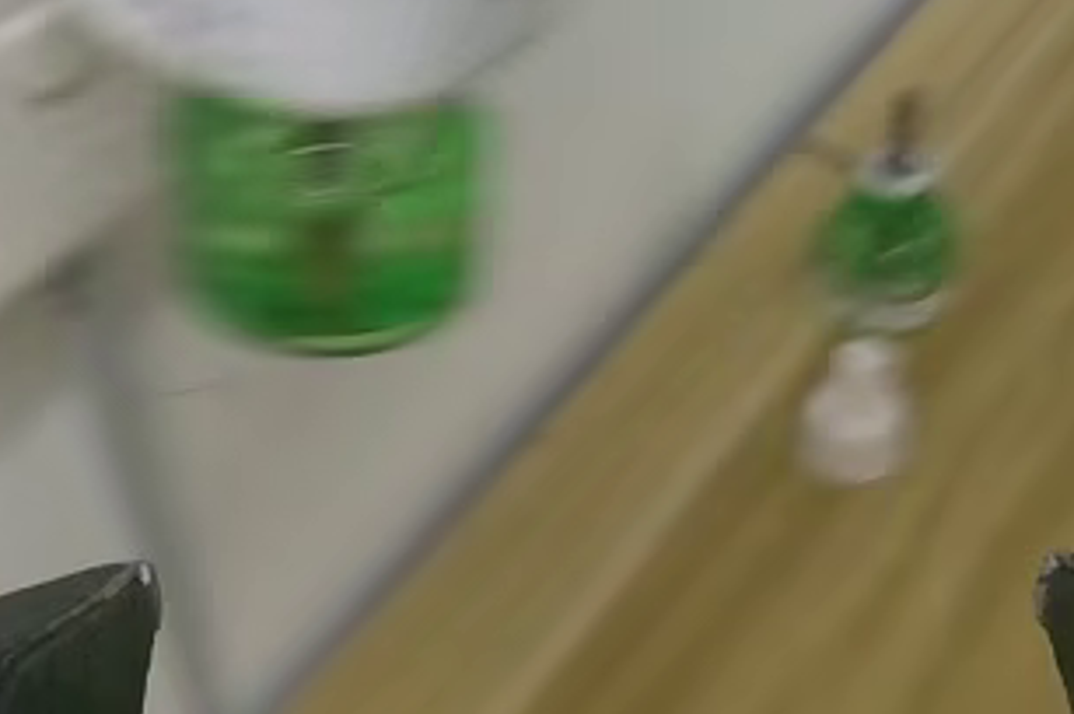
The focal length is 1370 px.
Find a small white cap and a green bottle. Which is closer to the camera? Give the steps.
Small white cap: at (855, 418), depth ≈ 42.4 cm
Green bottle: at (327, 225), depth ≈ 18.4 cm
Compare the depths: 18.4 < 42.4
Closer to the camera: green bottle
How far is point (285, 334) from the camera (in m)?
0.197
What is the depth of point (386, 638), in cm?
40.1
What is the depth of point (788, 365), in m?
0.463
